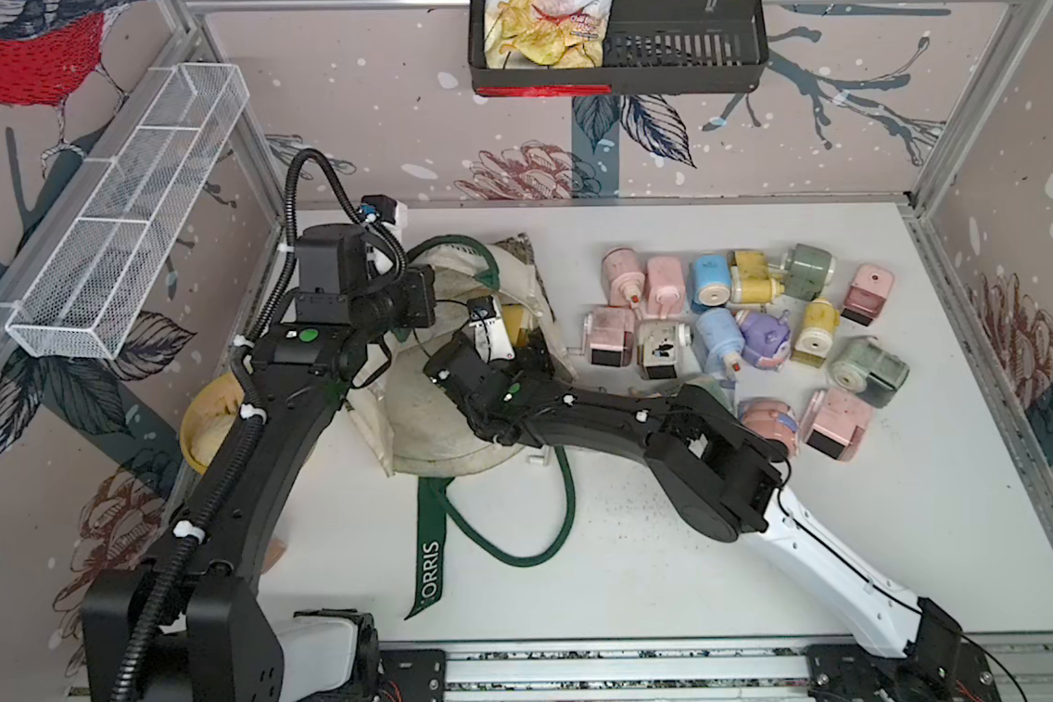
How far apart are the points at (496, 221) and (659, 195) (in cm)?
31.2
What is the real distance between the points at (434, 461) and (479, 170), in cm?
54.7
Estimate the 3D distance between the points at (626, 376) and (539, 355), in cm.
14.5
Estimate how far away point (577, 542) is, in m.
0.851
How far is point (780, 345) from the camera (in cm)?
95.8
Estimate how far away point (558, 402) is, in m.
0.738
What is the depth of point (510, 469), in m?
0.912
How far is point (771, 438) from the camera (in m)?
0.868
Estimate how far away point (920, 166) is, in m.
1.226
